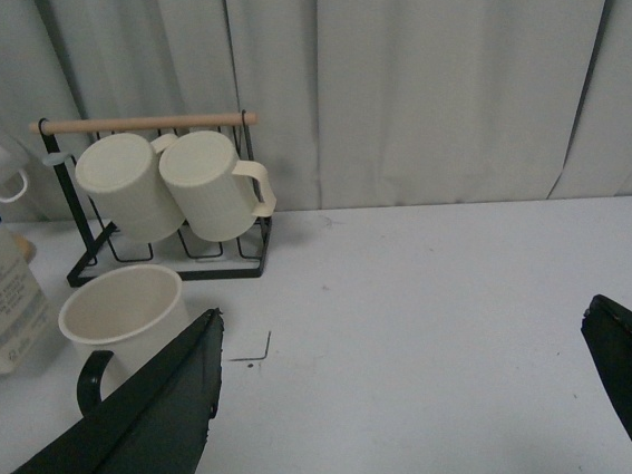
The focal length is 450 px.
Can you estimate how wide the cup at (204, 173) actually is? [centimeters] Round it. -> 9cm, roughly.
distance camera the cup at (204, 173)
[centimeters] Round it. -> It's 43cm away.
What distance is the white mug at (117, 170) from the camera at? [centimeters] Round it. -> The white mug at (117, 170) sits about 43cm away.
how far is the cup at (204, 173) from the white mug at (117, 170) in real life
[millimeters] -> 85mm
